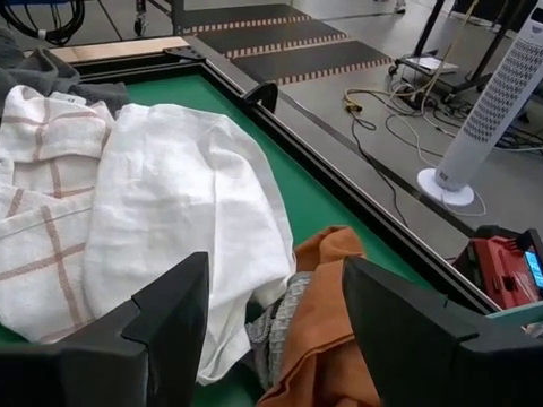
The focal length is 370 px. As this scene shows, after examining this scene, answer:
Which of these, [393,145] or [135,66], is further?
[393,145]

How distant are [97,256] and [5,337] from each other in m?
0.097

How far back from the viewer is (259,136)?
0.555 meters

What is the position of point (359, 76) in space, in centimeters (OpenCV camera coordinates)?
(72.8, -106.8, 313.1)

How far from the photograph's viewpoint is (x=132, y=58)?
2.085ft

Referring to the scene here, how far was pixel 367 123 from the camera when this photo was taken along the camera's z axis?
2.523 meters

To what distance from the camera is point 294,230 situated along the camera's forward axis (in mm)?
423

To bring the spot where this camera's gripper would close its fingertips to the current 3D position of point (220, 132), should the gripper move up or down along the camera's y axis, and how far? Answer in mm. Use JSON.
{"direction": "up", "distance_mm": 86}

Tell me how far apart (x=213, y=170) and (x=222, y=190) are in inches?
1.44

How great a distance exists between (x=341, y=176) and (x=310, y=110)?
7.036 ft

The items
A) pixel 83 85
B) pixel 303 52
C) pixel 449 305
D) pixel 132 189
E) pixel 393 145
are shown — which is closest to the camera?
pixel 449 305

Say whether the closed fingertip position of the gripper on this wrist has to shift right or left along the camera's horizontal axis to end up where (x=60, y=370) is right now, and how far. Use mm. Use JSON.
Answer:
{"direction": "left", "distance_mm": 24}

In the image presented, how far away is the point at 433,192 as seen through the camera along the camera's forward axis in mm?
2033

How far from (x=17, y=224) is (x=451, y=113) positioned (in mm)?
3105

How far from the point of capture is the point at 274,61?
3042 millimetres

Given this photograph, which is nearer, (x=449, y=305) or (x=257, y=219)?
(x=449, y=305)

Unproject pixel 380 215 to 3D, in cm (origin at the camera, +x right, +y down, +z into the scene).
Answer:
(12.8, 1.4, 44.5)

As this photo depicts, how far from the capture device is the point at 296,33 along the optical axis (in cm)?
365.6

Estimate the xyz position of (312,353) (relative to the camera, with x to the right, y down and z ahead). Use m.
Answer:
(0.023, 0.086, 0.212)

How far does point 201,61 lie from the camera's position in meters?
0.670

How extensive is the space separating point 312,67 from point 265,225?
3.052 metres

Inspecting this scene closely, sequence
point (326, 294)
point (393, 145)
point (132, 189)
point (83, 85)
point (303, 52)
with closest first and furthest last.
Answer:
1. point (326, 294)
2. point (132, 189)
3. point (83, 85)
4. point (393, 145)
5. point (303, 52)

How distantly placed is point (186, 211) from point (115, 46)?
0.540 metres

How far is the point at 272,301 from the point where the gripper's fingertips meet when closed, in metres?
0.157

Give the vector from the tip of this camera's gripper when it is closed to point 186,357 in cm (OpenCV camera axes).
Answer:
(-2.2, 1.7, -2.6)

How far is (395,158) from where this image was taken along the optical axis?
2.251 meters
